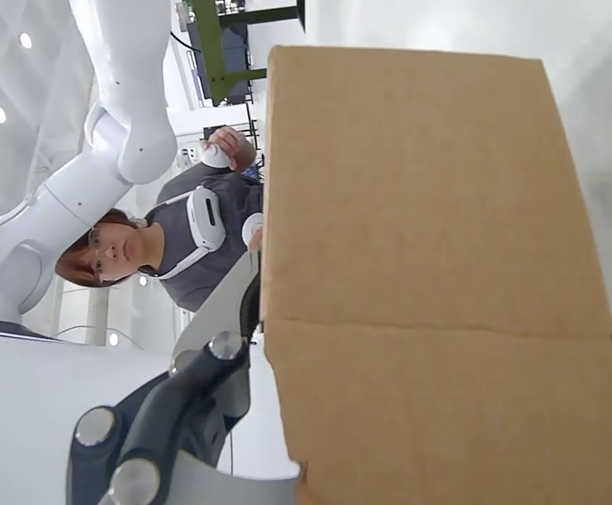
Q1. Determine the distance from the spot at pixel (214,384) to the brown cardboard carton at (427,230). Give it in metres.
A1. 0.057 metres or so.

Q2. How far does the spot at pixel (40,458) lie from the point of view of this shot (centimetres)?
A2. 31.1 centimetres from the camera.

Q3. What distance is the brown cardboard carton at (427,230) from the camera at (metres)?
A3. Close to 0.074 metres.

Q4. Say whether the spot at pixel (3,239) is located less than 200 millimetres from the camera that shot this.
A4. No.

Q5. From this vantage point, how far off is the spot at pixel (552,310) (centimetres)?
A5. Roughly 6.9 centimetres.

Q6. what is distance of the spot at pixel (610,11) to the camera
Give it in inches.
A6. 4.2 inches from the camera.

